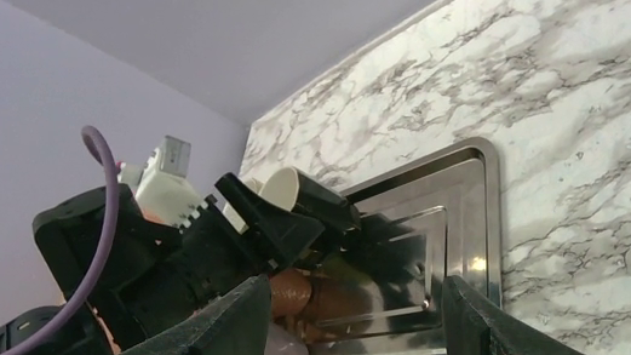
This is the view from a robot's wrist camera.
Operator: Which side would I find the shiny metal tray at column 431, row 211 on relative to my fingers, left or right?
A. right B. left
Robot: A
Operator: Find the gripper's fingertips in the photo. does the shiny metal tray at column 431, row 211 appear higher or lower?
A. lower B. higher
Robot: B
